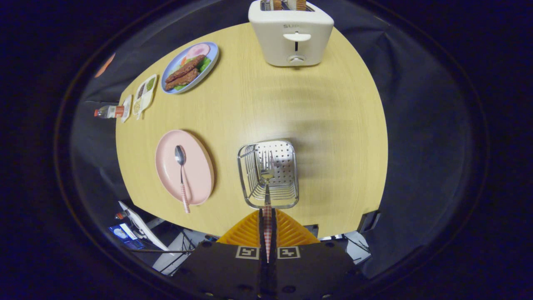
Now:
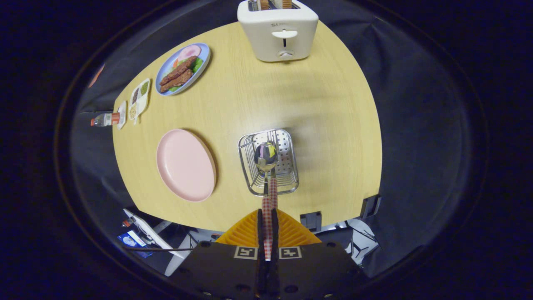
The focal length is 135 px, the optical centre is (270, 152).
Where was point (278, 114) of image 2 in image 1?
[283, 121]
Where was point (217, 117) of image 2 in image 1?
[219, 120]
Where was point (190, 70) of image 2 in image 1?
[197, 69]
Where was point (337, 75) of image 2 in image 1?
[348, 84]
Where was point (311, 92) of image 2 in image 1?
[320, 100]
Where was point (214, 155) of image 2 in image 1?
[213, 159]
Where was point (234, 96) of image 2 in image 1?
[239, 99]
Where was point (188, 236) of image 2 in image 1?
[181, 234]
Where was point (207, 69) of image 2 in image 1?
[215, 69]
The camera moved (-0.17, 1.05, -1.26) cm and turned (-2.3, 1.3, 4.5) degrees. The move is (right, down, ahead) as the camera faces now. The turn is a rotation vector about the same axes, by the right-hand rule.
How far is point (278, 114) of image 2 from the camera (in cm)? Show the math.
Match in image 1: (283, 121)
Lens distortion: too large to triangulate
Depth by eye ≈ 27.3 cm
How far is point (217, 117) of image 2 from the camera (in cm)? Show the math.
Match in image 1: (219, 120)
Lens distortion: too large to triangulate
Depth by eye ≈ 28.2 cm
